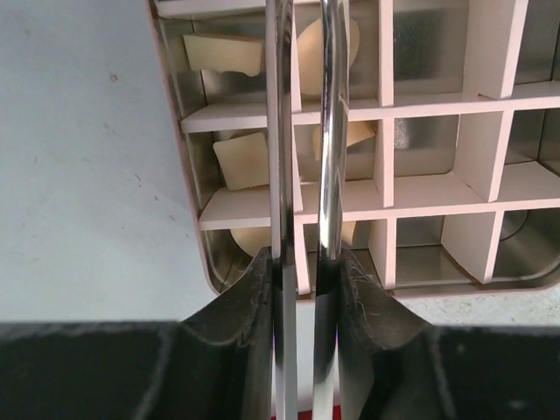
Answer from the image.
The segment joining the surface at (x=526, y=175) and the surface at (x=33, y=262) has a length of 31cm.
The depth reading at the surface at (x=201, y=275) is 26cm.
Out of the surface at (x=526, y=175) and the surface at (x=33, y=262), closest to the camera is the surface at (x=526, y=175).
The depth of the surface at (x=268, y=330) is 10cm.
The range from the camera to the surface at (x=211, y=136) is 19cm.
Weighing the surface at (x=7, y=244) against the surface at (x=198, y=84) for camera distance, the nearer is the surface at (x=198, y=84).
